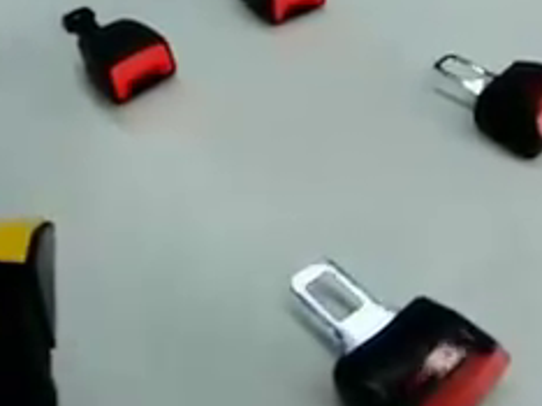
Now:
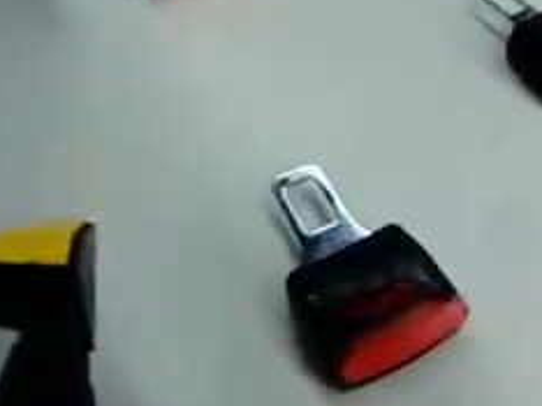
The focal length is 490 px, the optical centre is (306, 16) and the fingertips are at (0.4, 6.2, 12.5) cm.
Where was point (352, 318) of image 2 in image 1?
[412, 391]
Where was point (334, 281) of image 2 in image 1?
[385, 363]
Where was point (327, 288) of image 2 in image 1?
[380, 369]
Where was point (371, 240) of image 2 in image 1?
[404, 316]
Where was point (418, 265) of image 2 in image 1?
[460, 327]
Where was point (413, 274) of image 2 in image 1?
[458, 336]
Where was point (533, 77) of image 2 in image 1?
[505, 136]
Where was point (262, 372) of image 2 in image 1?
out of view
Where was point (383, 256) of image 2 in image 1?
[424, 328]
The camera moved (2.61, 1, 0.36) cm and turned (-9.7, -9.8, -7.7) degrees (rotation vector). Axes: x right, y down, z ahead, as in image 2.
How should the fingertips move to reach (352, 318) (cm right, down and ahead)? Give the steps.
Match in image 1: (412, 391)
Lens distortion: significant, but it mostly cancels in the depth
Corrected for the turn = (412, 391) rotated by (9.7, 9.8, 7.7) degrees = (443, 301)
Parallax in x = 443 − 352 = 91 px
Pixels from centre = 443 − 306 = 137 px
Depth = (focal length × move right − pixels from centre × move ahead) / parallax = (490 × 2.61 − 137 × 0.36) / 91 = (1278.9 − 49.32) / 91 = 1229.58 / 91 = 13.5 cm
Right of the camera ≈ 1.5 cm
Down from the camera ≈ 9.7 cm
From the fingertips = (right, down, depth) − fingertips = (1.5, 9.7, 13.5) − (0.4, 6.2, 12.5) = (1.1, 3.5, 1.0) cm
Between the fingers? no
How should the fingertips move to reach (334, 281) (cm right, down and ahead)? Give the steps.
Match in image 1: (385, 363)
Lens distortion: significant, but it mostly cancels in the depth
Corrected for the turn = (385, 363) rotated by (9.7, 9.8, 7.7) degrees = (422, 272)
Parallax in x = 422 − 334 = 88 px
Pixels from centre = 422 − 306 = 116 px
Depth = (focal length × move right − pixels from centre × move ahead) / parallax = (490 × 2.61 − 116 × 0.36) / 88 = (1278.9 − 41.76) / 88 = 1237.14 / 88 = 14.1 cm
Right of the camera ≈ 0.9 cm
Down from the camera ≈ 8.5 cm
From the fingertips = (right, down, depth) − fingertips = (0.9, 8.5, 14.1) − (0.4, 6.2, 12.5) = (0.5, 2.3, 1.6) cm
Between the fingers? no
